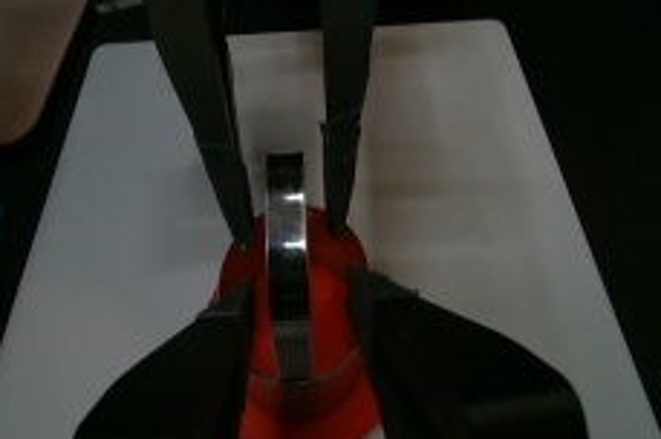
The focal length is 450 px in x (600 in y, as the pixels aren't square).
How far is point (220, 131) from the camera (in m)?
0.161
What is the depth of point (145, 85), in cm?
27.4
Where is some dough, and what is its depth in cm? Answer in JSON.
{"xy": [298, 426], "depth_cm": 16.5}
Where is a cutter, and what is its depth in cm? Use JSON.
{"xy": [290, 238], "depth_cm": 11.8}
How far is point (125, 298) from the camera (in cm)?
20.2
